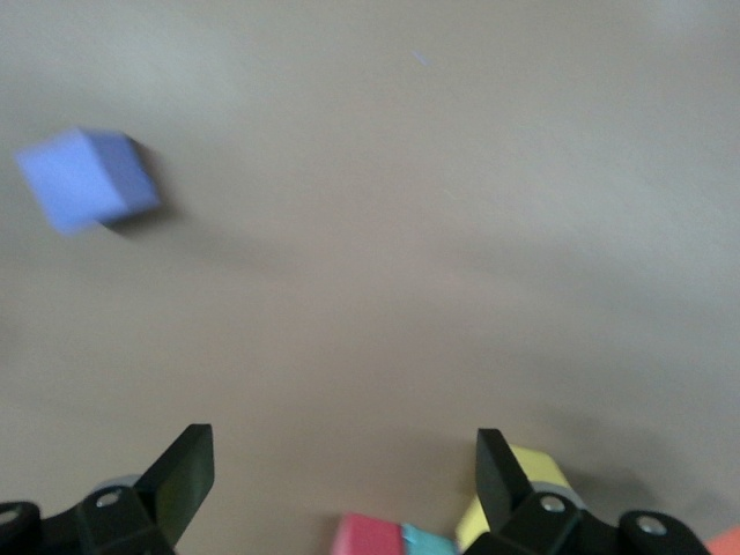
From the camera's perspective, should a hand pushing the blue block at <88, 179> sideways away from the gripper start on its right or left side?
right
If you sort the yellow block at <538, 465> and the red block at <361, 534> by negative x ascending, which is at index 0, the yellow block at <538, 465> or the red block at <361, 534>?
the yellow block
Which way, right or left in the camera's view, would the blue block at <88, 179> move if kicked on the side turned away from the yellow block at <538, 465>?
right
